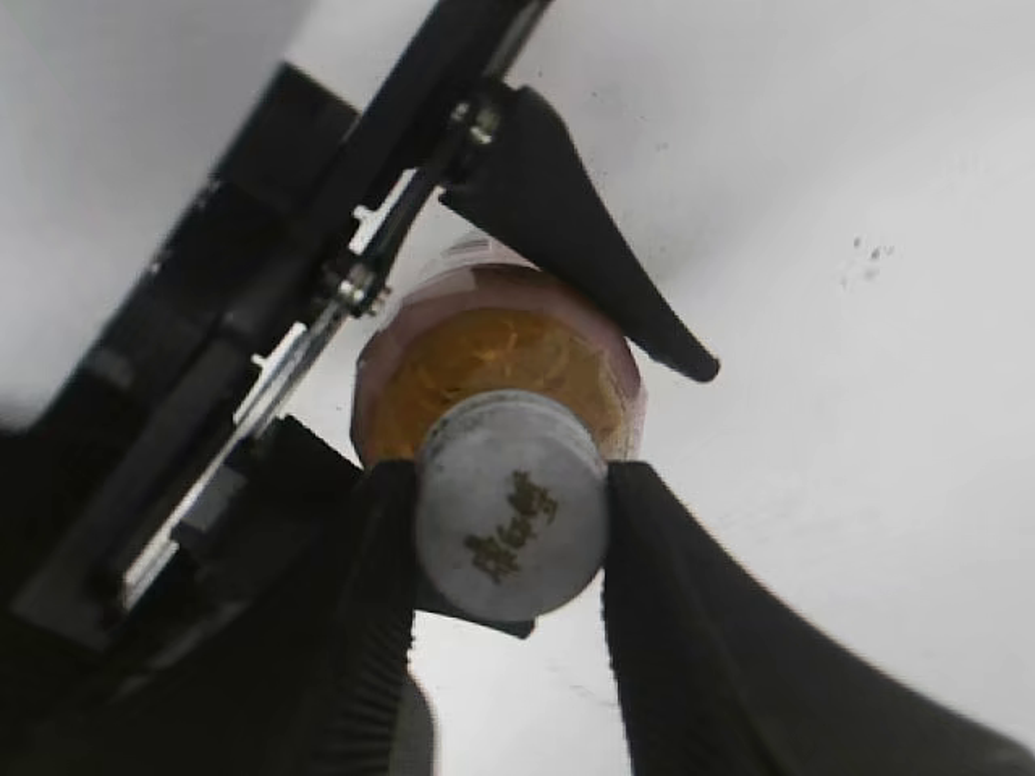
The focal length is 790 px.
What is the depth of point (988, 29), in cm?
31.6
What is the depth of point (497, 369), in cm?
14.0
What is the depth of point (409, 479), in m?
0.111
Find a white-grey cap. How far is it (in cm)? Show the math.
Position in the image: (511, 500)
Endpoints: (511, 392), (511, 621)
Size in the image = 621 - 392 = 229 px
Physical size ≈ 3.2 cm
Depth = focal length * physical size / size in the image = 790 * 3.2 / 229 = 11.0 cm
